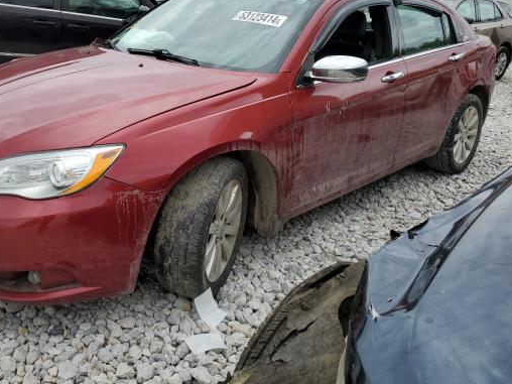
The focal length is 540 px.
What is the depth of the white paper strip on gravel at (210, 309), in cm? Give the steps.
Edge pixels: (197, 296), (217, 327)
Real span: about 17.3 cm
Span in the image = sqrt((217 - 197)^2 + (327 - 296)^2) = 37 px
Distance = focal length * real span / span in the image = 540 * 17.3 / 37 = 252.5 cm
